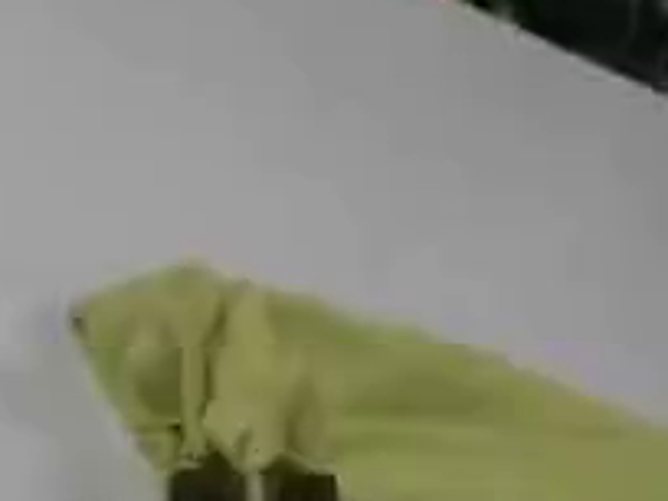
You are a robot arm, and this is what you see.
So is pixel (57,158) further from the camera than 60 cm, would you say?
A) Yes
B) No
B

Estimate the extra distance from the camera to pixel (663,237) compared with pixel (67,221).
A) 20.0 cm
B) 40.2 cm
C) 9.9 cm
A

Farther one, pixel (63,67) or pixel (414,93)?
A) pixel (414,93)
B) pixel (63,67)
A

